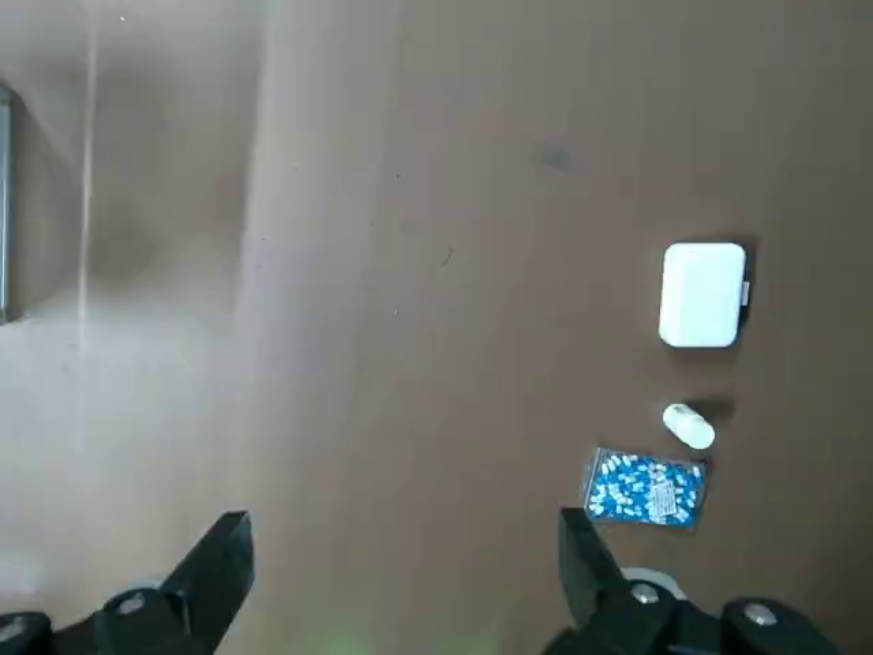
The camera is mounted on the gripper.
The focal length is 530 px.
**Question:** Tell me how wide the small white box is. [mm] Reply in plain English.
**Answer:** For the small white box, the width is 81 millimetres.

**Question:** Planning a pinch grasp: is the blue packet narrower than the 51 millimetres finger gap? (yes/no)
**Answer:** no

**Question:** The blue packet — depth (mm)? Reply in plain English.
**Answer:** The distance from the camera to the blue packet is 611 millimetres.

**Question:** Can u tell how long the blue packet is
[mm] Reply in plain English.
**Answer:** The estimated length of the blue packet is 139 millimetres.

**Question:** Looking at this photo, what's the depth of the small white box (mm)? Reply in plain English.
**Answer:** The camera depth at the small white box is 536 millimetres.

